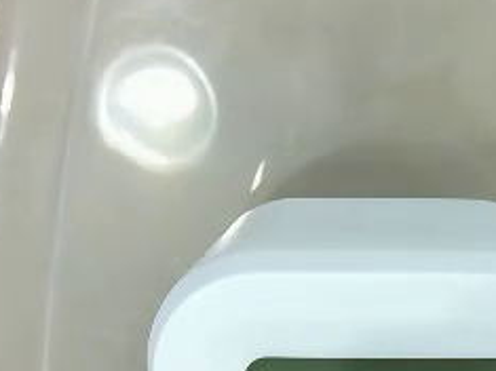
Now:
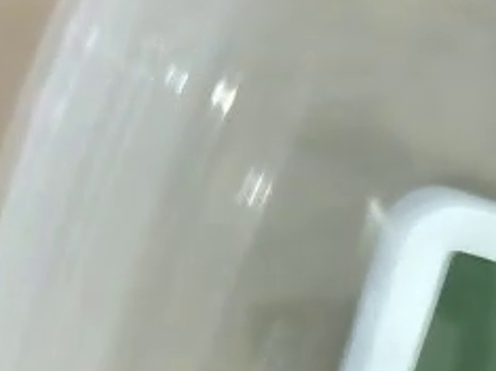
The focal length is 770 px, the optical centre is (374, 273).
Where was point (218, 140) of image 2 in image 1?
[2, 146]
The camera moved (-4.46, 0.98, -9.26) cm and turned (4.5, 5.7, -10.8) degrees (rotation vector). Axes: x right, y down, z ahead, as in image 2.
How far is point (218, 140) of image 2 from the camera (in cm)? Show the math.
In image 1: (2, 146)
Lens distortion: too large to triangulate
Estimated depth: about 24.9 cm
